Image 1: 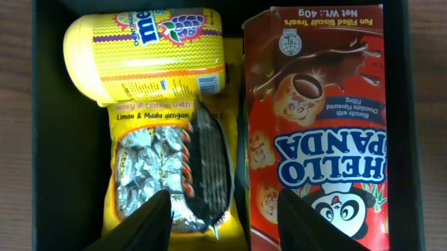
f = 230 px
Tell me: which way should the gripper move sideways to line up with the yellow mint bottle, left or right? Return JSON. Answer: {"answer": "left"}
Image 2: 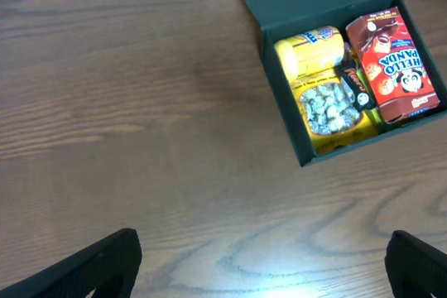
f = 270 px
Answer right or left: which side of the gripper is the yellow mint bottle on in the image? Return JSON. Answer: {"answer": "right"}
